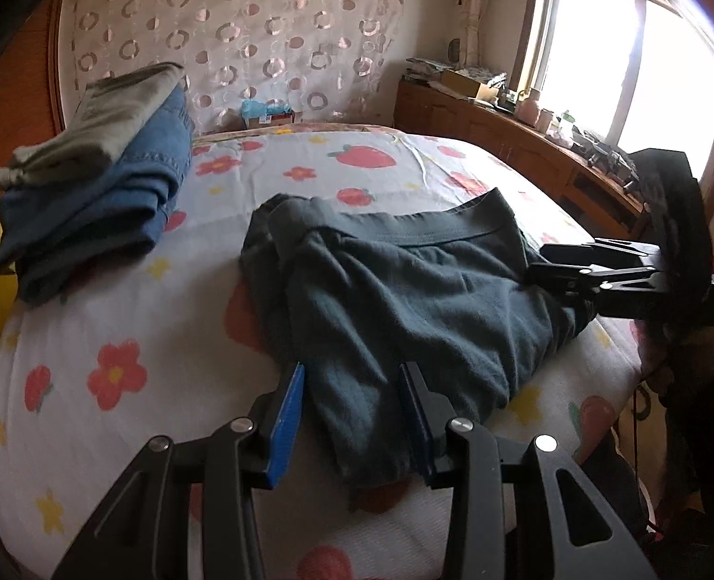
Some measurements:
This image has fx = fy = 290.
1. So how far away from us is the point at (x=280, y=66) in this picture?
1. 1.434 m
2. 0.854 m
1
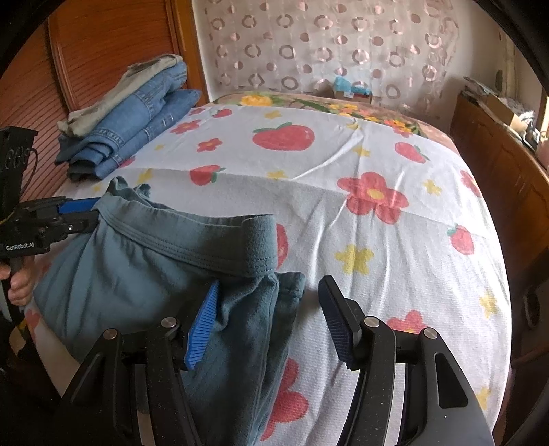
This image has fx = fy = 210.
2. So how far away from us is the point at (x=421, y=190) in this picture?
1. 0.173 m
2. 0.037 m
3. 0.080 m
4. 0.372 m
1
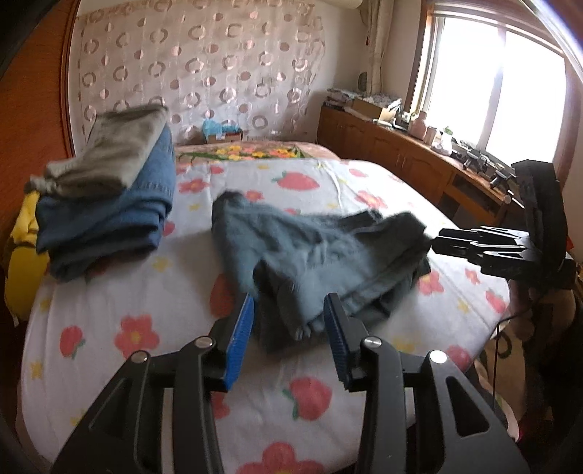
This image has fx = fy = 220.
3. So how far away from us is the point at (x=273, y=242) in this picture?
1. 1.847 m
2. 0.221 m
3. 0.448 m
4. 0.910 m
2
